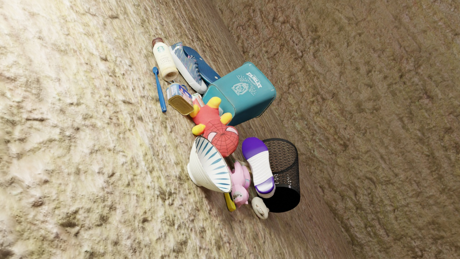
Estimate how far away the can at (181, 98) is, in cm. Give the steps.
Opposite edges: (169, 85), (190, 112)
Actual size parallel to the image plane ≈ 11.3 cm
Apparent size = √((190 - 169)² + (112 - 85)²) = 34 px
Focal length ≈ 330 px
Depth = focal length × actual size / apparent size = 330 × 11.3 / 34 = 109.7 cm
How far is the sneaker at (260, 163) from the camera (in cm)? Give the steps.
Opposite edges: (249, 137), (271, 196)
Actual size parallel to the image plane ≈ 23.4 cm
Apparent size = √((271 - 249)² + (196 - 137)²) = 63 px
Depth = focal length × actual size / apparent size = 330 × 23.4 / 63 = 122.6 cm
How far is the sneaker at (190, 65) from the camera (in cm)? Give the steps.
Opposite edges: (173, 44), (204, 92)
Actual size parallel to the image plane ≈ 22.5 cm
Apparent size = √((204 - 173)² + (92 - 44)²) = 57 px
Depth = focal length × actual size / apparent size = 330 × 22.5 / 57 = 130.3 cm
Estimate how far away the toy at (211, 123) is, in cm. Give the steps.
Opposite edges: (219, 98), (220, 153)
Actual size parallel to the image plane ≈ 18.7 cm
Apparent size = √((220 - 219)² + (153 - 98)²) = 55 px
Depth = focal length × actual size / apparent size = 330 × 18.7 / 55 = 112.2 cm
